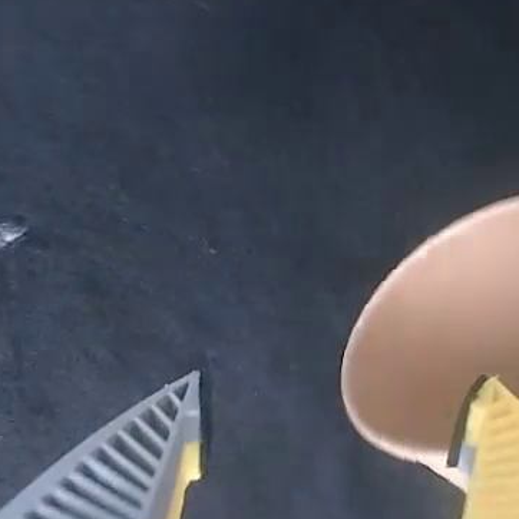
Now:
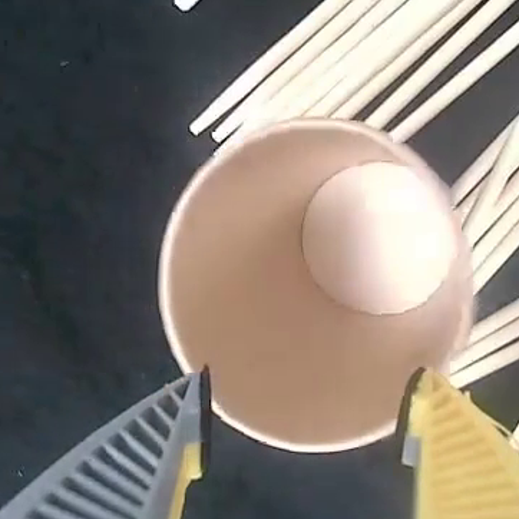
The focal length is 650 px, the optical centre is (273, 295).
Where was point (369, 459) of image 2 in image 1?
out of view
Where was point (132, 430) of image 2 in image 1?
on the gripper
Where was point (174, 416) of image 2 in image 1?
on the gripper
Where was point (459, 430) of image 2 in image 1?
on the gripper
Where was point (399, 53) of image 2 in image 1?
out of view
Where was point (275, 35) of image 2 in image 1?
out of view
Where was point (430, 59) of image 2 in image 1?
out of view
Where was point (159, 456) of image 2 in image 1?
on the gripper
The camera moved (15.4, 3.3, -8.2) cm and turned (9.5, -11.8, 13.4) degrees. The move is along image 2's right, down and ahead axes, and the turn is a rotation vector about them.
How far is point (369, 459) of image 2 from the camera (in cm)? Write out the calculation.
In image 1: out of view, so can't triangulate
Depth by eye ≈ 25.9 cm
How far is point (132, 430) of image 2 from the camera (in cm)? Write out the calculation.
In image 1: it moves with the camera, so can't triangulate
Depth by eye ≈ 10.9 cm
